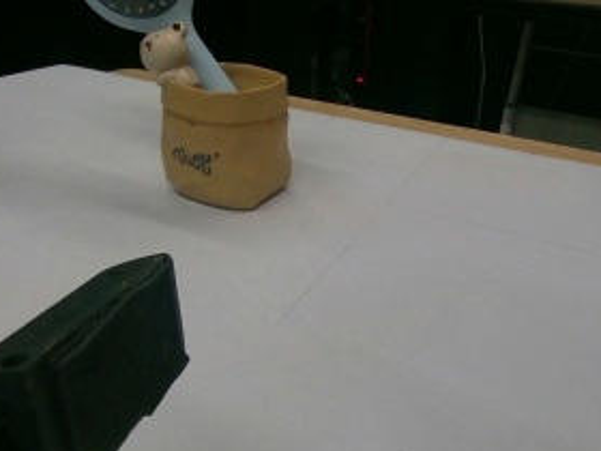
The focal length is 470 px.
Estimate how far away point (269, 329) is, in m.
0.215
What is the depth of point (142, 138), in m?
0.406
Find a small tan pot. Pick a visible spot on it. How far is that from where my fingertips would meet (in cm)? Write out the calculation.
Where the fingertips would meet: at (407, 284), depth ≈ 11.2 cm
Small tan pot: at (228, 164), depth ≈ 28.4 cm
Forward = object depth - fingertip depth = 28.4 - 11.2 = 17.2 cm
Right of the fingertips ≈ -9.5 cm
Down from the fingertips ≈ -6.3 cm
Total distance = √(forward² + right² + down²) = √(17.2² + (-9.5)² + (-6.3)²) = 20.6 cm
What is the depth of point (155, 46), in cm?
26.6
